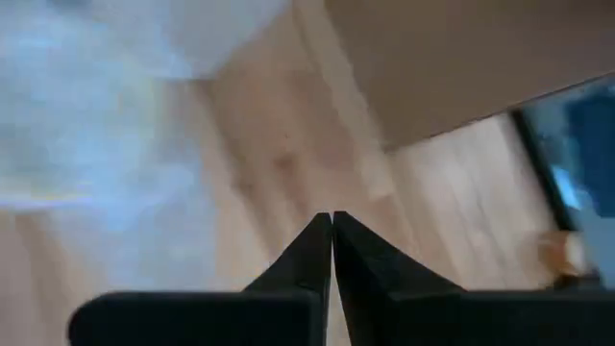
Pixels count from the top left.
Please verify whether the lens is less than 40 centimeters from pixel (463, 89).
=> yes
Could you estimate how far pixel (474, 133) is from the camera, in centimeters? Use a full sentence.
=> The camera sees pixel (474, 133) at a depth of 44.7 centimeters.
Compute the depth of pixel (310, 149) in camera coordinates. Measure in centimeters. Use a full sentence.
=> From where the picture was taken, pixel (310, 149) is about 31.4 centimeters away.
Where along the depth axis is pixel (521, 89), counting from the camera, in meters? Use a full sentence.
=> In camera coordinates, pixel (521, 89) has a depth of 0.224 meters.
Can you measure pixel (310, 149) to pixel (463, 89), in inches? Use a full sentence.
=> The actual distance between pixel (310, 149) and pixel (463, 89) is close to 5.7 inches.
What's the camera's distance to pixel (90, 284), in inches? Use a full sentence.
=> From the viewpoint of this photo, pixel (90, 284) is 8.3 inches away.
